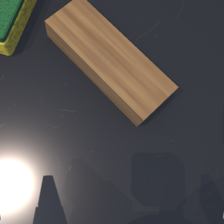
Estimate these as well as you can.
How far is the block at x=109, y=60 in front of your fingers, counting only the gripper's forward direction in cm? Digits only.

8.4

Does the extended centerline of the gripper come within 3 cm of the block at x=109, y=60? (Y/N)

N

